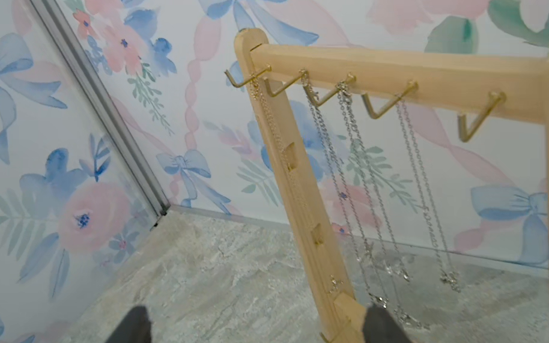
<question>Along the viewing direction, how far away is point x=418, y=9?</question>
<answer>It's 389 mm away.</answer>
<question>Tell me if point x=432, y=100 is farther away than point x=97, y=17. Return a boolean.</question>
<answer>false</answer>
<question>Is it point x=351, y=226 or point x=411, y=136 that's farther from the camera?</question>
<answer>Point x=351, y=226 is farther.</answer>
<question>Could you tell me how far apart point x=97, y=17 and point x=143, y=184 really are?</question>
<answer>Around 343 mm.</answer>
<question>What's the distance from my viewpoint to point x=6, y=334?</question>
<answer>Estimated at 701 mm.</answer>
